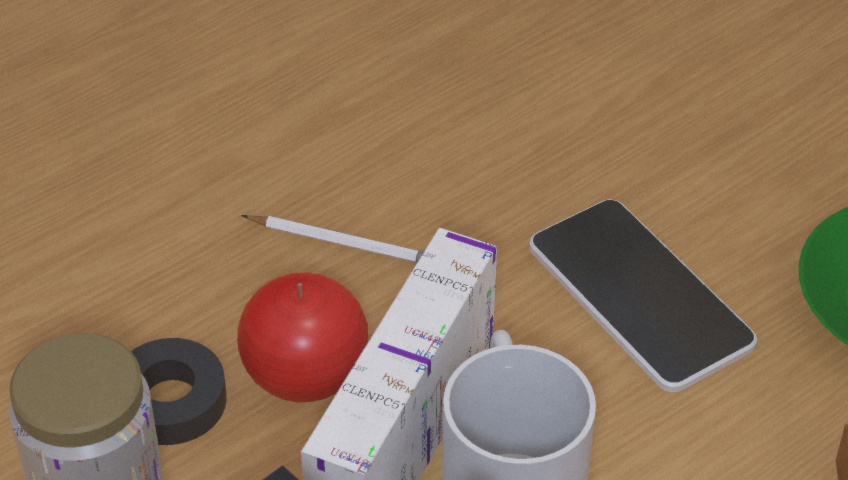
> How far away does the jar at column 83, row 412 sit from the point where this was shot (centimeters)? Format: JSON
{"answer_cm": 94.5}
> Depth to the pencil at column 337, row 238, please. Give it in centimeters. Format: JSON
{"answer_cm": 120.4}
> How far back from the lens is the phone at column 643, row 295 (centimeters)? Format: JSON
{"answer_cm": 116.8}
